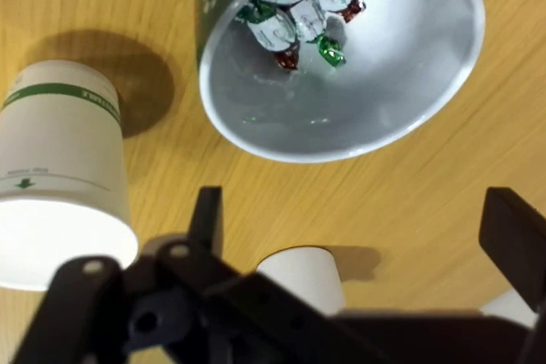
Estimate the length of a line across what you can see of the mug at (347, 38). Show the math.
Real size ~ 12.0 cm
Edges: (196, 38), (483, 38)
Apparent size = 483 - 196 = 287 px
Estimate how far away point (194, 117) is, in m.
0.337
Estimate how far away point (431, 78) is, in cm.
23.1
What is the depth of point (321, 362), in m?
0.073
